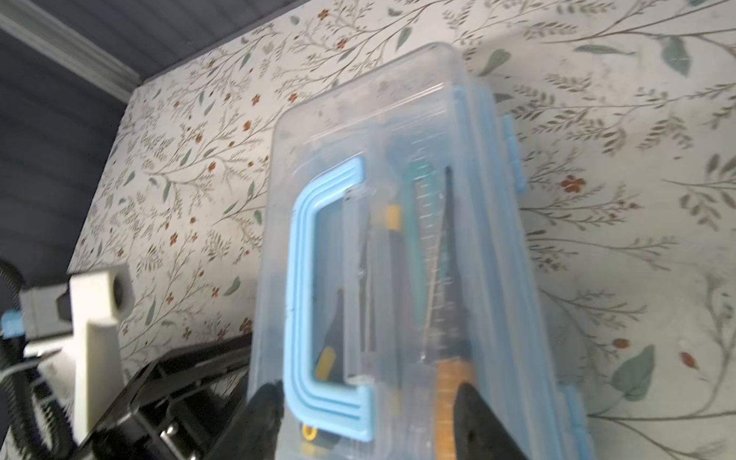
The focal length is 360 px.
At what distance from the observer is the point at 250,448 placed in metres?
0.075

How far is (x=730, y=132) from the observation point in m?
0.226

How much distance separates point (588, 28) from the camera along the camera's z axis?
0.290 m

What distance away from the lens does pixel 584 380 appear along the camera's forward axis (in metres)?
0.231

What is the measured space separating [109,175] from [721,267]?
826mm

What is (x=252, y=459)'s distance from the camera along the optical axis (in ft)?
0.252

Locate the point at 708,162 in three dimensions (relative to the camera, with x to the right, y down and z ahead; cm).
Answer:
(21.7, -4.1, 22.8)

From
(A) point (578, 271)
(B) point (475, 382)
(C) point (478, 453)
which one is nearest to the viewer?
(C) point (478, 453)

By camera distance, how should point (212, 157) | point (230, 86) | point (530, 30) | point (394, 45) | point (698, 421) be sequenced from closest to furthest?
point (698, 421)
point (530, 30)
point (394, 45)
point (212, 157)
point (230, 86)

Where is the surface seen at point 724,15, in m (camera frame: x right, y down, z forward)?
(0.252, -0.142, 0.244)

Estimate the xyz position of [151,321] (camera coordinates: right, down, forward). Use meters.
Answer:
(-0.272, 0.106, 0.466)

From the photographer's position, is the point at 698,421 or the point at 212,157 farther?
the point at 212,157

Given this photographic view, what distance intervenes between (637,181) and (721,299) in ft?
0.255

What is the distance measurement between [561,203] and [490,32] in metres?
0.179

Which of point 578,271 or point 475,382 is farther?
point 578,271

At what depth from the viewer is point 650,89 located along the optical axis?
10.05 inches

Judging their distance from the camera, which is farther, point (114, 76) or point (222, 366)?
point (114, 76)

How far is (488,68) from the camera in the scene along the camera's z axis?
0.327 m

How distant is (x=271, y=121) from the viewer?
0.467m

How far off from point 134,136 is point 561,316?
735 mm

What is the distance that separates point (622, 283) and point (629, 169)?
2.97 inches

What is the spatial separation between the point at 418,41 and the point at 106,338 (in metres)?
0.369

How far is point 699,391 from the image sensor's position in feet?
0.671
